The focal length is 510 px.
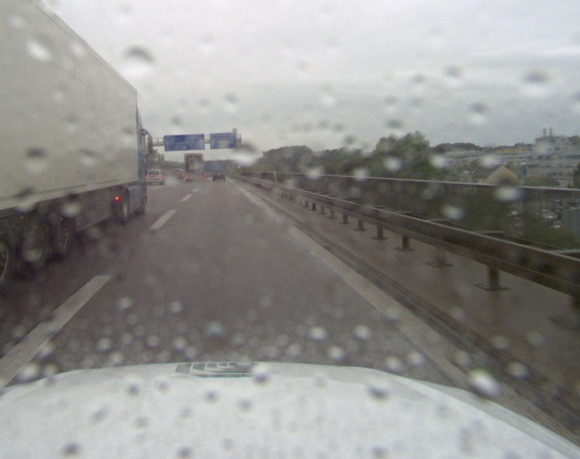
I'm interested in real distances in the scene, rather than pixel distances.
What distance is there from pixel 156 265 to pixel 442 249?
13.4 feet

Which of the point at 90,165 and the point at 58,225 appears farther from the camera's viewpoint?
the point at 90,165

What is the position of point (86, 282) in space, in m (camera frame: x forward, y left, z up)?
(6.39, 2.64, -0.68)

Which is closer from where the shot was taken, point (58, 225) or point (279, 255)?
point (58, 225)

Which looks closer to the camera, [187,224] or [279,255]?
[279,255]

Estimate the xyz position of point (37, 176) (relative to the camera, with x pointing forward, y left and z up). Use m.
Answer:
(6.62, 3.52, 0.70)

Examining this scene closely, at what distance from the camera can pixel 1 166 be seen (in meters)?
5.47

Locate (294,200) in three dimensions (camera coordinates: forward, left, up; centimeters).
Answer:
(1974, -1, 112)

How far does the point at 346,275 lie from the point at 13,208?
14.3ft

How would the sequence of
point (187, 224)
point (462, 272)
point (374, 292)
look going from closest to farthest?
point (374, 292) → point (462, 272) → point (187, 224)

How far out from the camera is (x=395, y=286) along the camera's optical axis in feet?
21.3

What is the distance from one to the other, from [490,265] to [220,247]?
15.3ft

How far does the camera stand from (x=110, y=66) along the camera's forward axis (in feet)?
37.4

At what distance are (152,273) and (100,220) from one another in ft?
19.3

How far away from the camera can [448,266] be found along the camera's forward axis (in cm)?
700

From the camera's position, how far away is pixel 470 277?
251 inches

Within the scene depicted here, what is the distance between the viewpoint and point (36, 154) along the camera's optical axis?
6.52m

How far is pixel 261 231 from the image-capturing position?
460 inches

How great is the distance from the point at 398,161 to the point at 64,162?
200 ft

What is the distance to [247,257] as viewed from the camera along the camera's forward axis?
326 inches

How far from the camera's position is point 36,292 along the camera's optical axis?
229 inches

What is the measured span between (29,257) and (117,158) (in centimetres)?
598

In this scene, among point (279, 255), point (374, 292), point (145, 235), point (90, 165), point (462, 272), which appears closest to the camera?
point (374, 292)
